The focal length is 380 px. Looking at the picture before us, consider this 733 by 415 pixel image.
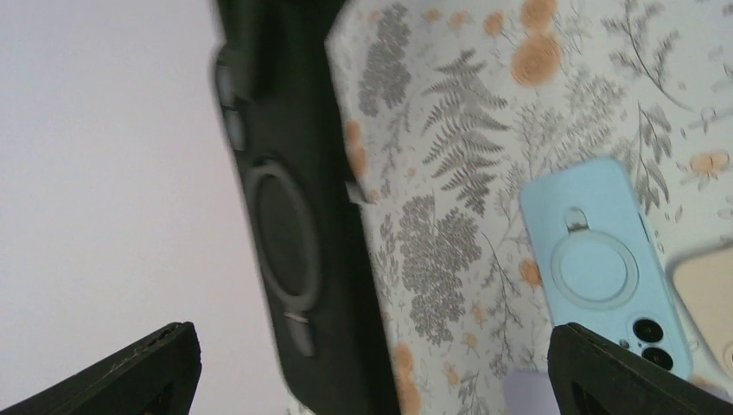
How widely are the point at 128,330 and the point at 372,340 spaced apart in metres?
0.49

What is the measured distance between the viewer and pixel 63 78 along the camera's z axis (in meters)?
0.41

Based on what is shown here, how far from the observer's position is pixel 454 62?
0.36 metres

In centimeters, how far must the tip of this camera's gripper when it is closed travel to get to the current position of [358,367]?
1.7

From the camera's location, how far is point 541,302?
302mm

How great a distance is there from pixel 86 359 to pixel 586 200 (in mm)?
555

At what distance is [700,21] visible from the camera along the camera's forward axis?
0.23 meters

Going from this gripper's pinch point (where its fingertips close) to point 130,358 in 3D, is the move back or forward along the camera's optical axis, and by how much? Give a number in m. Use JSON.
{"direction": "back", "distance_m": 0.024}

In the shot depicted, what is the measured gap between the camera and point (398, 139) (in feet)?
1.39

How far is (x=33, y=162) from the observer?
0.40m

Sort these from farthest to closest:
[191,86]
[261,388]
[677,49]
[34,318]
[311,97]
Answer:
[261,388] > [191,86] > [34,318] > [677,49] > [311,97]

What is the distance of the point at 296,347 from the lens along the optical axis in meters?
0.14

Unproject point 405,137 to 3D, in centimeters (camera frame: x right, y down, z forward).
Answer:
(4.2, -7.6, 41.5)

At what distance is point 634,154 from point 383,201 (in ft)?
0.83

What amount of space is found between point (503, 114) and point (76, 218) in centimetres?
47.3

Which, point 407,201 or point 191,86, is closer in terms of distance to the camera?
point 407,201

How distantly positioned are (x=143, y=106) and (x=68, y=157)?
0.330 feet

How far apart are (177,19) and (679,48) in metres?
0.52

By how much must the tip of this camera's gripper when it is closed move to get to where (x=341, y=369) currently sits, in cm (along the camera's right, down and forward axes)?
(-1.0, 1.6, 2.0)

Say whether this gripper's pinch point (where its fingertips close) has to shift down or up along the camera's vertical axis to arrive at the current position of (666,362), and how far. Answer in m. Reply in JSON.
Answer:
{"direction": "down", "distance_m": 0.063}

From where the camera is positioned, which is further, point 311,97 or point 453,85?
point 453,85

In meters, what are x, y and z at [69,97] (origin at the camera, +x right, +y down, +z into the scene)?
(-0.333, -0.122, 0.412)

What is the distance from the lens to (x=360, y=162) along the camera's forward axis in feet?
1.55

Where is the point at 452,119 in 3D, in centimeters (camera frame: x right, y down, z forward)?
(8.3, -8.5, 36.7)

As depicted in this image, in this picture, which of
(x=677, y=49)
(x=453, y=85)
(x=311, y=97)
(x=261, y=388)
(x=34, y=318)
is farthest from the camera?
(x=261, y=388)

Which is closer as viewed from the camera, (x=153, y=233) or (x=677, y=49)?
(x=677, y=49)

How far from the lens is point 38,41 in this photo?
15.45 inches
